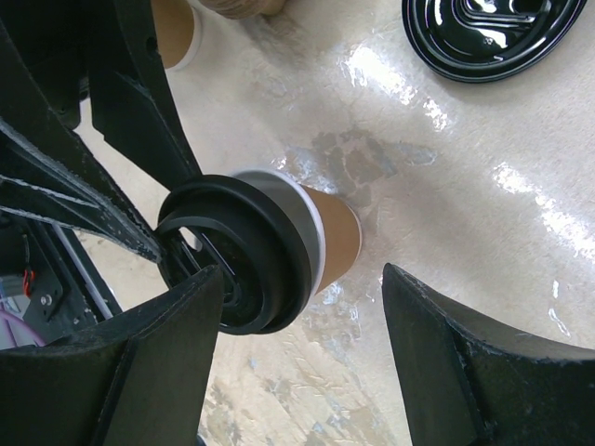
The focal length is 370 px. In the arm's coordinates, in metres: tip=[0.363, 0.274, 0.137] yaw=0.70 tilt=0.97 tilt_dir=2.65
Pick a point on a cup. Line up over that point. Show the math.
Cup: pixel (327, 225)
Going straight down, the gripper lands at: (387, 254)
Gap right in the picture: about -0.010 m
Gap up in the picture: about 0.019 m
Picture right, in the arm's axes = (cos(yaw), sin(yaw)) = (cos(0.70), sin(0.70)) = (0.765, 0.644)
Picture up, in the arm's axes = (-sin(yaw), cos(yaw)) = (-0.644, 0.765)
Move = gap right * picture right + gap up * picture up = -0.010 * (0.765, 0.644) + 0.019 * (-0.644, 0.765) = (-0.020, 0.008) m
Target = tip + move = (0.363, 0.274) + (-0.020, 0.008) = (0.343, 0.282) m
Length of the move = sqrt((-0.020)^2 + 0.008^2) = 0.022 m
Lined up to begin with (within 0.02 m)? 0.022 >= 0.02, so no
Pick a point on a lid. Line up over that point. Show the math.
Lid: pixel (471, 41)
Going straight down, the gripper lands at: (387, 254)
Gap right in the picture: about 0.058 m
Gap up in the picture: about 0.124 m
Picture right, in the arm's axes = (cos(yaw), sin(yaw)) = (cos(0.70), sin(0.70)) = (0.765, 0.644)
Picture up, in the arm's axes = (-sin(yaw), cos(yaw)) = (-0.644, 0.765)
Move = gap right * picture right + gap up * picture up = 0.058 * (0.765, 0.644) + 0.124 * (-0.644, 0.765) = (-0.035, 0.132) m
Target = tip + move = (0.363, 0.274) + (-0.035, 0.132) = (0.328, 0.406) m
Length of the move = sqrt((-0.035)^2 + 0.132^2) = 0.137 m
Lined up to begin with (within 0.02 m)? 0.137 >= 0.02, so no
